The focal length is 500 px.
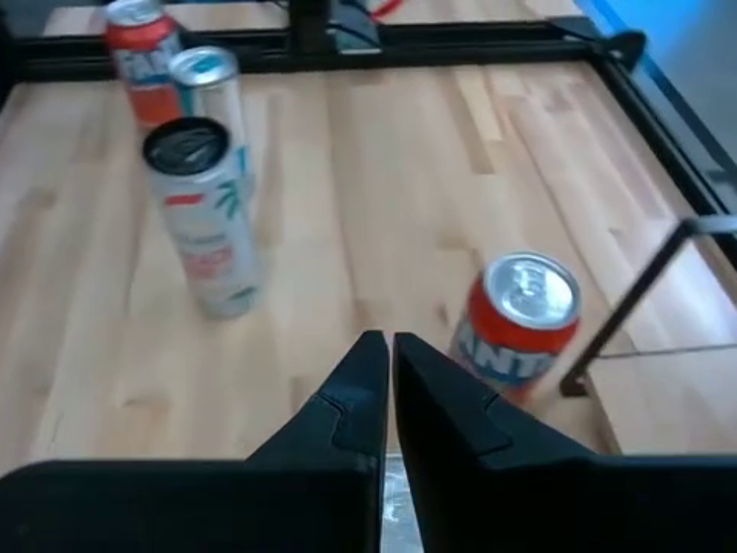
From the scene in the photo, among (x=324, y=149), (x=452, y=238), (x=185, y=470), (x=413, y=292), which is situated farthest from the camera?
(x=324, y=149)

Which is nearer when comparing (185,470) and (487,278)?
(185,470)

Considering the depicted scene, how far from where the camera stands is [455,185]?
51.2 centimetres

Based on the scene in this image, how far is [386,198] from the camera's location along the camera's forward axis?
49.6cm

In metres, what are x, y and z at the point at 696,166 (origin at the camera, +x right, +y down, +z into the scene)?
(0.336, -0.113, 0.520)

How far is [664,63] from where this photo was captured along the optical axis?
2267 millimetres

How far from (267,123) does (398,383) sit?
1.696ft

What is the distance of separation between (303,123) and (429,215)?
0.624 ft

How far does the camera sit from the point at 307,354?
0.390 meters

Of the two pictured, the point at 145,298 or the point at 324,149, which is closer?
the point at 145,298

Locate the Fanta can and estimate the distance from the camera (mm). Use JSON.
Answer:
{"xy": [516, 324], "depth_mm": 274}

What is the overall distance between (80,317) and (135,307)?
4.4 centimetres

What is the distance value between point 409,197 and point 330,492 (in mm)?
476

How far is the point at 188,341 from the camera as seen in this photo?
39.0cm

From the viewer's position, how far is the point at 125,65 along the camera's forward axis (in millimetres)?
468

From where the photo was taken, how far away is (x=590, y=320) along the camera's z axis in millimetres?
422

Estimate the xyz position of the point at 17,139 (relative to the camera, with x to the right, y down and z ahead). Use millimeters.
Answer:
(-382, -150, 526)

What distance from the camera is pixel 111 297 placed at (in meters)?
0.411
